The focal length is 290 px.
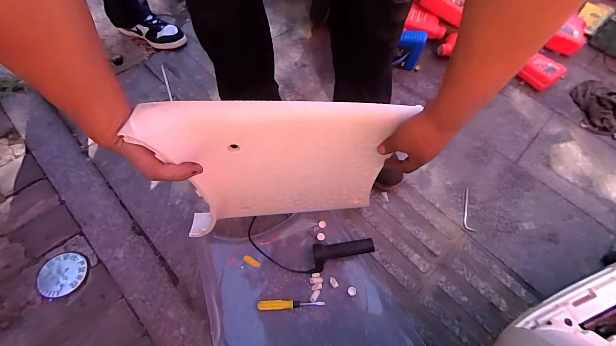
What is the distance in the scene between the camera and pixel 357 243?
2.214 ft

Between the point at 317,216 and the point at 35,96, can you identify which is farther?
the point at 35,96

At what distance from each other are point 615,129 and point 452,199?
26.35 inches

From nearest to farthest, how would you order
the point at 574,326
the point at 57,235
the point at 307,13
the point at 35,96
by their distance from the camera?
1. the point at 574,326
2. the point at 57,235
3. the point at 35,96
4. the point at 307,13

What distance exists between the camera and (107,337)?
613mm

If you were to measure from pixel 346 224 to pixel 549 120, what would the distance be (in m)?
0.807

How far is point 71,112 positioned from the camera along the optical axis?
327mm

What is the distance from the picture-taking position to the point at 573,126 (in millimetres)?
952

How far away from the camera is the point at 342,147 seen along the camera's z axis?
0.498 m

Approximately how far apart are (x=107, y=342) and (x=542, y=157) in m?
1.259

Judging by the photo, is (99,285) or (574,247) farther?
(574,247)

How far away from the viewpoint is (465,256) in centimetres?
73.1

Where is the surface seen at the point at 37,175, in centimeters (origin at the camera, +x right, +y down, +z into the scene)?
(-72.1, 0.7, 76.0)

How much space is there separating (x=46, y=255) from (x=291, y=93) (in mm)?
782

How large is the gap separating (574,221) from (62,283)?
1.321m

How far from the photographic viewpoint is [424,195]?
0.805 meters

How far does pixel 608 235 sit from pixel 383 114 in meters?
0.836

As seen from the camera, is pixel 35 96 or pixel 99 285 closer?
pixel 99 285

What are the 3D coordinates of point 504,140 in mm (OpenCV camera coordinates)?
(615, -102, 894)

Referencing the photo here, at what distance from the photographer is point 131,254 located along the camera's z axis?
69.6cm

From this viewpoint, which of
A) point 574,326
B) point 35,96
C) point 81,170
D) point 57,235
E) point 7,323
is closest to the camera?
point 574,326

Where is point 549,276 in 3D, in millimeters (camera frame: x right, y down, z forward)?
(604, 260, 715)

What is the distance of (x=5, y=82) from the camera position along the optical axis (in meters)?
0.920
